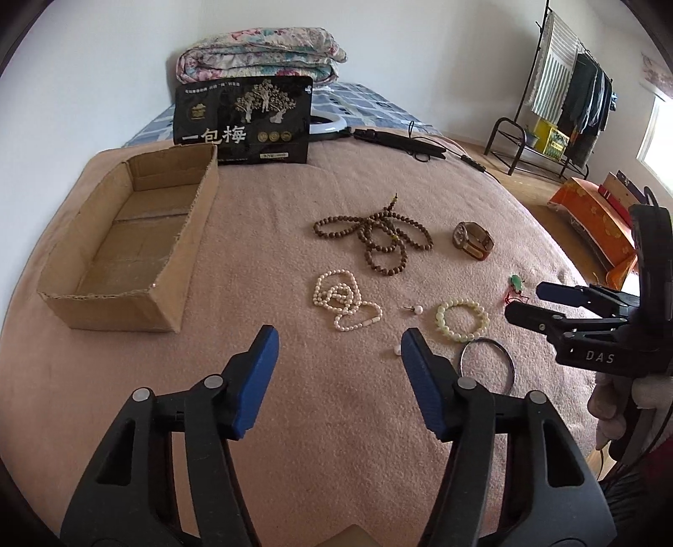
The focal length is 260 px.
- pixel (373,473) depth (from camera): 0.138 meters
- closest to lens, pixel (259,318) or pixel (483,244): pixel (259,318)
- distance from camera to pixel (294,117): 0.363 meters
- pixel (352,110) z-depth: 0.791 meters
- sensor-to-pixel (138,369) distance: 0.158 meters
